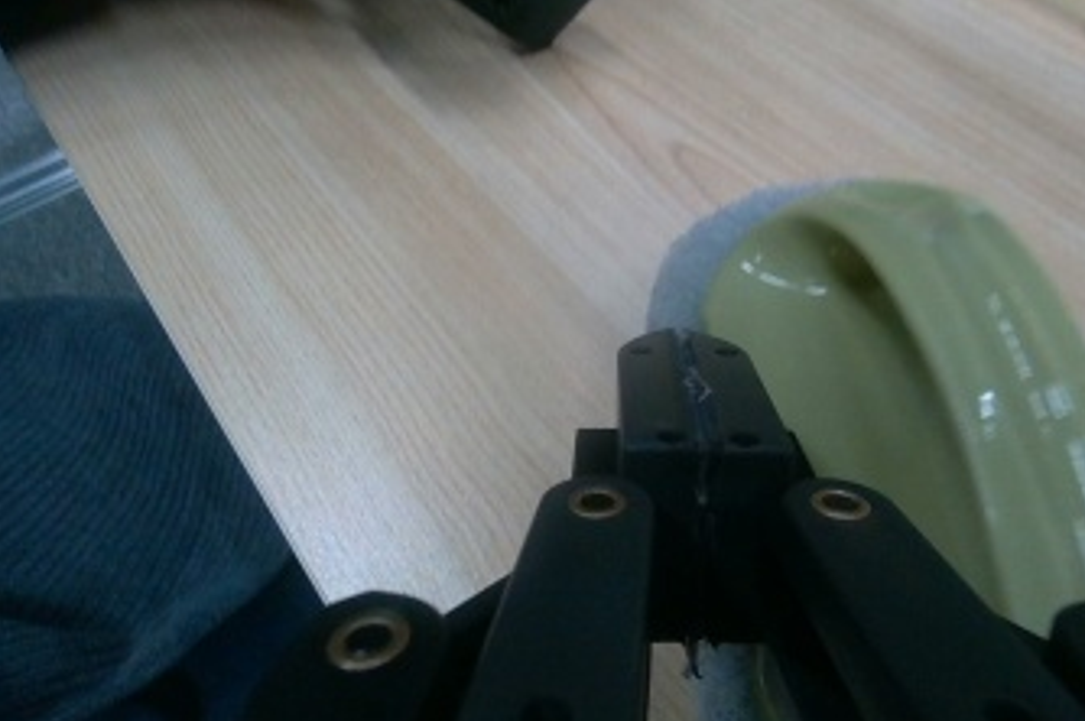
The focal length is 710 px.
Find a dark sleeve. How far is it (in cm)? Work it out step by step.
Position in the image: (63, 495)
Opposite edges: (105, 300), (105, 706)
Apparent span = 706 − 300 = 406 px
Physical span ≈ 11.1 cm
Distance = focal length × physical span / apparent span = 710 × 11.1 / 406 = 19.4 cm
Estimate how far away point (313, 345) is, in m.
0.157
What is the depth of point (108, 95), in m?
0.200
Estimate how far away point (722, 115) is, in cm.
18.8
